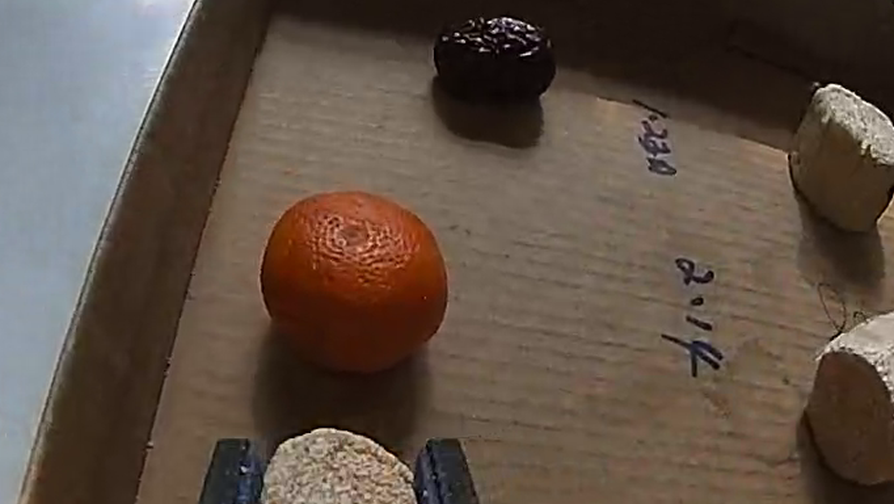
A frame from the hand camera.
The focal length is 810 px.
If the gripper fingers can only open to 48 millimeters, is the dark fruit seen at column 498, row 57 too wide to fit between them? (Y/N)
N
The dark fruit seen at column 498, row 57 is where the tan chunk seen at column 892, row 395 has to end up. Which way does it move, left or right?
Left
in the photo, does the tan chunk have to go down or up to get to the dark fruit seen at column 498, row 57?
Up
